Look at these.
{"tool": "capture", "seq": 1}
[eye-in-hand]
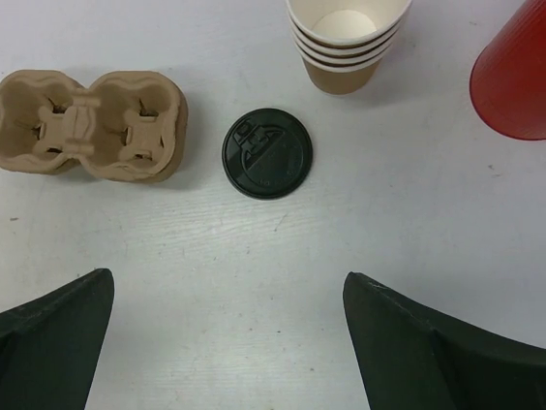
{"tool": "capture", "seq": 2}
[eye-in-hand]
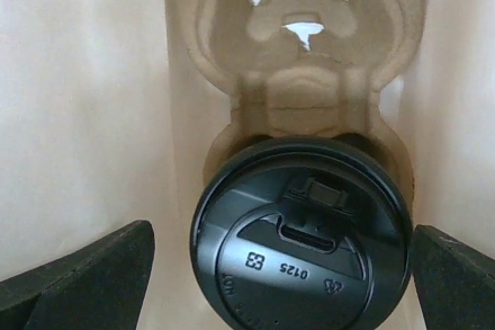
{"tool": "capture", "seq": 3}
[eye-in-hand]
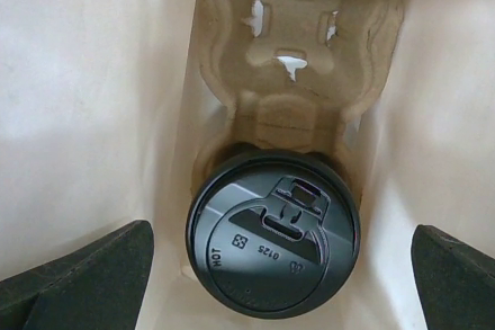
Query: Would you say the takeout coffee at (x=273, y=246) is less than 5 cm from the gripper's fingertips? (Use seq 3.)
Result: no
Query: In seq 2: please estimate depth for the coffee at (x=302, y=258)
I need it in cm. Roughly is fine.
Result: ~13 cm
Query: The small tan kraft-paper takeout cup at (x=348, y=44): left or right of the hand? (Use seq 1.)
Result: right
